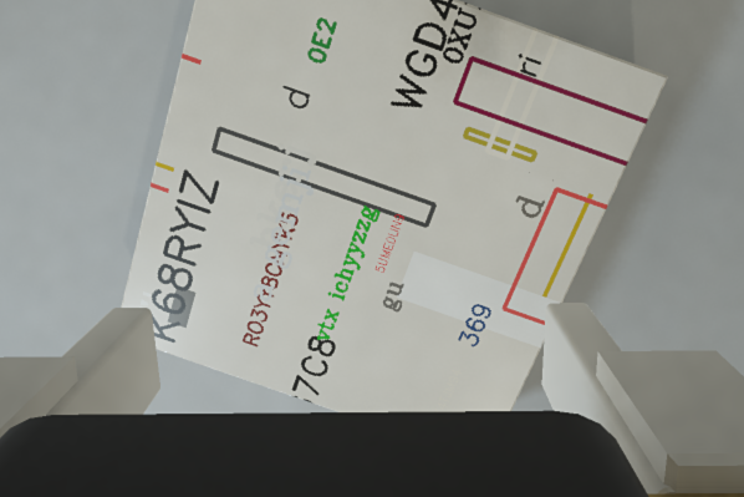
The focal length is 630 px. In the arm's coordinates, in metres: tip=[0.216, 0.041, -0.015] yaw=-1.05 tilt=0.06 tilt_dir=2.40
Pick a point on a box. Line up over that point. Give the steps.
Box: pixel (372, 182)
Going straight down, the gripper lands at: (378, 237)
Error right in the picture ≈ -0.001 m
Error up in the picture ≈ 0.018 m
Picture right, in the arm's axes = (cos(yaw), sin(yaw)) = (cos(-1.05), sin(-1.05)) = (0.498, -0.867)
Picture up, in the arm's axes = (-sin(yaw), cos(yaw)) = (0.867, 0.498)
Move = error right × picture right + error up × picture up = -0.001 × (0.498, -0.867) + 0.018 × (0.867, 0.498) = (0.015, 0.010) m
Goal = tip + move = (0.216, 0.041) + (0.015, 0.010) = (0.231, 0.051) m
Length of the move = √(0.015² + 0.010²) = 0.018 m
Already lined up (within 0.02 m)? 0.018 < 0.02, so yes
